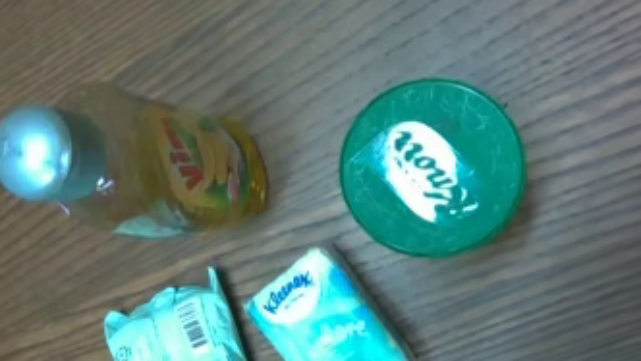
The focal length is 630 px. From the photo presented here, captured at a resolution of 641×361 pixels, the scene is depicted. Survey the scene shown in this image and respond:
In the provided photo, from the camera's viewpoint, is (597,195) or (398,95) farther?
(597,195)

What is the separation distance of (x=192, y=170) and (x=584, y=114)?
176 millimetres

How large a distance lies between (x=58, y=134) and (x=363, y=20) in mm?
187

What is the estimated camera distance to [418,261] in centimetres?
31.6

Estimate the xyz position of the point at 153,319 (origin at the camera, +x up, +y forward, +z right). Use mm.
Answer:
(-77, 333, -92)

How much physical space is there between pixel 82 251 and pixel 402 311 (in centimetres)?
19.4

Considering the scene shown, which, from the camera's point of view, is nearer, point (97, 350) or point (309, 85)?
point (309, 85)

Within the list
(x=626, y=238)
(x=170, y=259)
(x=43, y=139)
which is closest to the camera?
(x=43, y=139)

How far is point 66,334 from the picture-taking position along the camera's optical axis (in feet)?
1.210

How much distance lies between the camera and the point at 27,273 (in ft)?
1.240

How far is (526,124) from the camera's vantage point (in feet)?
1.007

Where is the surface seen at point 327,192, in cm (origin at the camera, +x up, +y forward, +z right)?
(-0.6, 33.0, 0.2)

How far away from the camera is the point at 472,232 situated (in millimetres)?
229

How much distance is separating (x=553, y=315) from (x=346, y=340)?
93 millimetres

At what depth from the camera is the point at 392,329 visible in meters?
0.317

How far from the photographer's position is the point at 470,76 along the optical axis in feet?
1.032

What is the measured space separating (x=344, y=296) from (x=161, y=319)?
10.6cm

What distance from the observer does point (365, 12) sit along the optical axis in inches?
12.92

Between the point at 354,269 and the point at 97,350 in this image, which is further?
the point at 97,350

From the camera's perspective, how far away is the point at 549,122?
30.5cm

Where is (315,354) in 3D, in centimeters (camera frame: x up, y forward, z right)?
(-8.3, 30.0, -0.3)

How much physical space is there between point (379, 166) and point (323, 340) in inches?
4.04

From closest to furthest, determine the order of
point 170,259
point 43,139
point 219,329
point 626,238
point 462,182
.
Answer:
1. point 43,139
2. point 462,182
3. point 626,238
4. point 219,329
5. point 170,259
